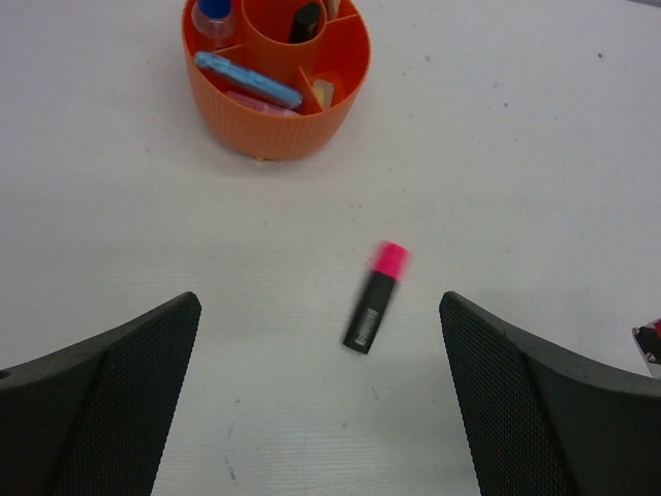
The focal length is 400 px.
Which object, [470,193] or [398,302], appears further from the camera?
[470,193]

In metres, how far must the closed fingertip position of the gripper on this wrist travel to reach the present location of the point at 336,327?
0.22

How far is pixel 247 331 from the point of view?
34.4cm

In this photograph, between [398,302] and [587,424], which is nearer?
[587,424]

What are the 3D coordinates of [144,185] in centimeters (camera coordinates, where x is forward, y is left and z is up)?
(35.2, 17.0, 5.8)

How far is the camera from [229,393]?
0.33m

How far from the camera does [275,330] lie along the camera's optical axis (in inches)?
13.76

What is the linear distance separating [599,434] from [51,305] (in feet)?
1.20

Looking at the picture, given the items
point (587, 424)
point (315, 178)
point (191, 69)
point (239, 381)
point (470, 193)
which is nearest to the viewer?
point (587, 424)

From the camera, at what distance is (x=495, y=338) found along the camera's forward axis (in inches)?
3.93

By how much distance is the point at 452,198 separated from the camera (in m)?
0.43

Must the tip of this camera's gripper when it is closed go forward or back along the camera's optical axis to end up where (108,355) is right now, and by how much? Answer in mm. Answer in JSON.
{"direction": "back", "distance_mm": 58}

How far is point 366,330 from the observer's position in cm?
36.3

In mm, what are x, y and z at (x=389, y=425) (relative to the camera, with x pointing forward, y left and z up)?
(353, -47, -153)

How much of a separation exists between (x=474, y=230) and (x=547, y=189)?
0.12m

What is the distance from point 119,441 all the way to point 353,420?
279mm

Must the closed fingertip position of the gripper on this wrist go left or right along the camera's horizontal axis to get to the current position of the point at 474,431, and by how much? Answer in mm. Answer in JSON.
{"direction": "right", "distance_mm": 48}

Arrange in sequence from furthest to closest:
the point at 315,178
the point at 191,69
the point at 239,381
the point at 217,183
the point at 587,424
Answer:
the point at 315,178 > the point at 217,183 > the point at 239,381 > the point at 191,69 > the point at 587,424

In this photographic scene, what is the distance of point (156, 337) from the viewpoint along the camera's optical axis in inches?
4.51

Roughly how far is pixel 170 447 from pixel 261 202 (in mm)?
217

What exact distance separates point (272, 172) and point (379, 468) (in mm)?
282

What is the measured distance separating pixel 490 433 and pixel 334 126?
0.953 ft

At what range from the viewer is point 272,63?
0.30 meters

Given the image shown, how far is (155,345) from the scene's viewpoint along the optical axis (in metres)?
0.11

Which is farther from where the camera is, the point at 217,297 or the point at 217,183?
the point at 217,183

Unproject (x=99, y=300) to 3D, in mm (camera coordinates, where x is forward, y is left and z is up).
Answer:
(322, 191, -40)

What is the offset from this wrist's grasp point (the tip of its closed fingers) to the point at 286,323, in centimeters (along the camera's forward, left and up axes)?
(20.5, 3.6, -3.9)
